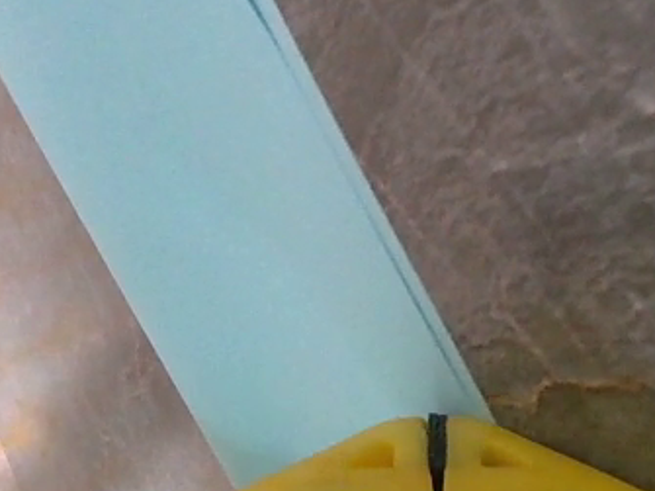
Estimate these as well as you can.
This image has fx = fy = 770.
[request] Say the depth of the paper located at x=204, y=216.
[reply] 5.1 inches from the camera.
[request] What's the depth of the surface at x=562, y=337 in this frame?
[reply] That's 2.9 inches.
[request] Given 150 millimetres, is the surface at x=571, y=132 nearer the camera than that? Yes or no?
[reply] yes
